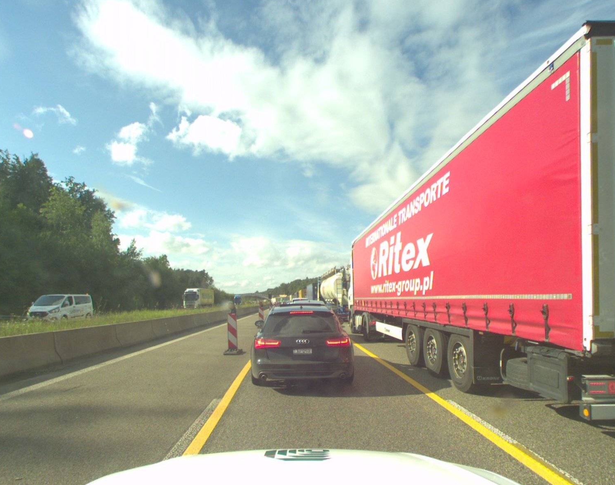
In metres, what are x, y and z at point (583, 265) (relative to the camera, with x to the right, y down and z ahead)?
(2.68, 0.24, 4.01)

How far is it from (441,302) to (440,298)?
1.19 ft

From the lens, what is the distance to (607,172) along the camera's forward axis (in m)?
3.71

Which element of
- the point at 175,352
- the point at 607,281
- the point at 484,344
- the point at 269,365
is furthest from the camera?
the point at 175,352

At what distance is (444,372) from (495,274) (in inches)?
107

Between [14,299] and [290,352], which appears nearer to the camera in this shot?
[290,352]

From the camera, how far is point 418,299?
831 cm

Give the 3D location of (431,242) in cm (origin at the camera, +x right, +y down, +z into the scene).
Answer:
(233, 4, 771)

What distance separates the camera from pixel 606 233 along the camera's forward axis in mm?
3703

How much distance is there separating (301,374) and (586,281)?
13.3 feet

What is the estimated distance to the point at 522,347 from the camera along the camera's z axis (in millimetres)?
5291

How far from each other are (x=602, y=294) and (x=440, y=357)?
3.96m

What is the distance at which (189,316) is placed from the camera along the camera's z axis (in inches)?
889

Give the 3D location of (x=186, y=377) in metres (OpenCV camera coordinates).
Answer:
(-2.47, 2.71, 7.70)

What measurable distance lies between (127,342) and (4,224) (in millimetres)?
34542

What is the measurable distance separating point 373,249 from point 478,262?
7.22 m

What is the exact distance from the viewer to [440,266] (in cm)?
719

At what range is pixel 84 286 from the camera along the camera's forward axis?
5056cm

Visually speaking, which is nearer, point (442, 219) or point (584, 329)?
point (584, 329)

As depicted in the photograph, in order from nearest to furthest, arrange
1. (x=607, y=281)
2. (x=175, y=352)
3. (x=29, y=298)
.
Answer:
(x=607, y=281) < (x=175, y=352) < (x=29, y=298)

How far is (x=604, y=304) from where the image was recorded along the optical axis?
349 centimetres

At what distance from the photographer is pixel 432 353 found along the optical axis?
785cm

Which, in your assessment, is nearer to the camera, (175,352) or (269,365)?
(269,365)
